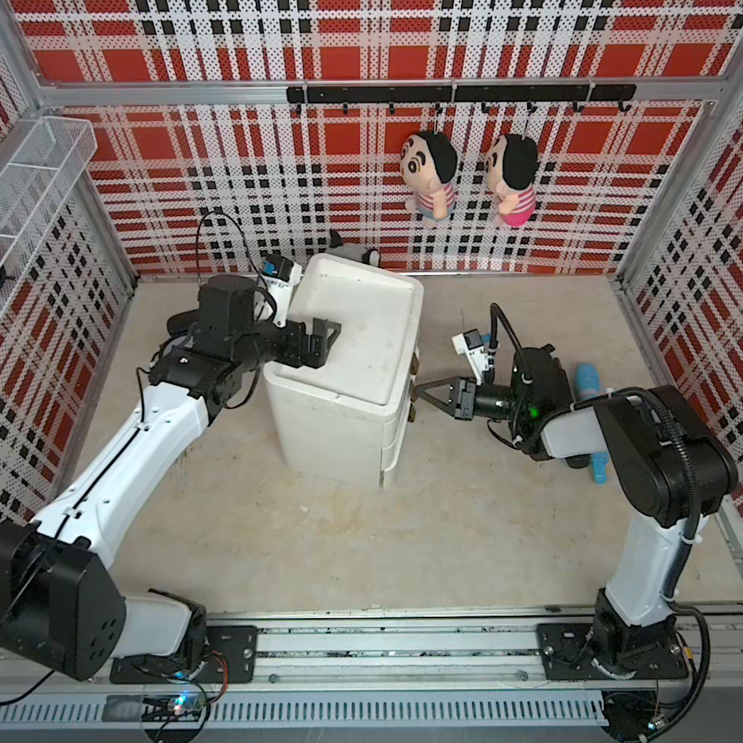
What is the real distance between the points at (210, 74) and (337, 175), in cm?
30.2
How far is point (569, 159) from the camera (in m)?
1.054
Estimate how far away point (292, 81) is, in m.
0.914
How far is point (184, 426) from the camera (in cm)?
52.5
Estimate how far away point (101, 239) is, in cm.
113.1
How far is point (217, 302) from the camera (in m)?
0.592
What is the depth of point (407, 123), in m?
0.990
